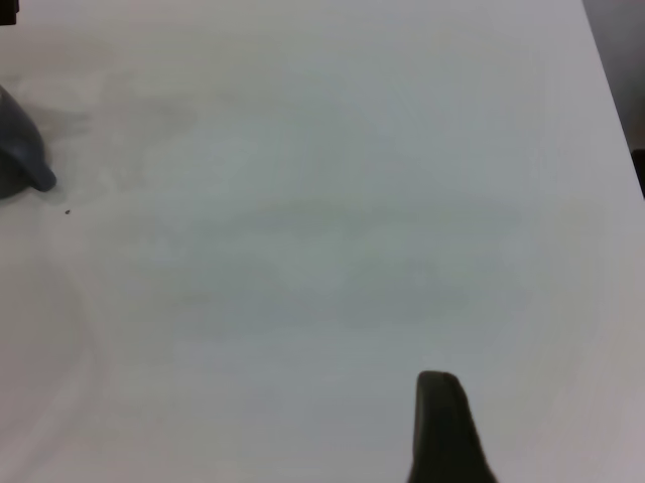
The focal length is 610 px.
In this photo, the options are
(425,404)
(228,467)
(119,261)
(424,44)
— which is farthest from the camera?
(424,44)

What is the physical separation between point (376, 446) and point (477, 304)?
143 mm

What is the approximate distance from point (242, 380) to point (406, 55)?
1.241 ft

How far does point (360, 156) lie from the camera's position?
0.581m

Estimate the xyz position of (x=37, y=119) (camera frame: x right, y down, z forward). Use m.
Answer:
(-0.275, -0.126, 0.609)

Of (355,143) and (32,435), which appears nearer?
(32,435)

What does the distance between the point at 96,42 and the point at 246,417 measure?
1.440 ft

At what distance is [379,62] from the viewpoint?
63.9 cm

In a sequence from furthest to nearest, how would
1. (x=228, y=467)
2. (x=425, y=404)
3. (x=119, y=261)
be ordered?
(x=119, y=261), (x=228, y=467), (x=425, y=404)

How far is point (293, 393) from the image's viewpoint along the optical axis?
0.471 meters

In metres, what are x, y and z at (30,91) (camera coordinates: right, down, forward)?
(-0.290, -0.158, 0.628)

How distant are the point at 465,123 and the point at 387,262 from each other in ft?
0.568

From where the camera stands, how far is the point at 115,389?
476 mm

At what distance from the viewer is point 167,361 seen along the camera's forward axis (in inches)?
19.13

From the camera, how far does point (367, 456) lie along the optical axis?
448mm

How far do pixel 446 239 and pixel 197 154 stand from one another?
247 mm

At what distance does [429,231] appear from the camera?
53.9 cm

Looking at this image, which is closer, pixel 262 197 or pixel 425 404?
pixel 425 404

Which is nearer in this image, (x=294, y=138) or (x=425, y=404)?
(x=425, y=404)

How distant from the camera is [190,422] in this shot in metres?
0.462

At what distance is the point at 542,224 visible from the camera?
0.541 m

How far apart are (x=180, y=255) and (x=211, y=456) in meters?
0.173

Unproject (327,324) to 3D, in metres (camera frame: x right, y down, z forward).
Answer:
(0.008, 0.064, 0.499)
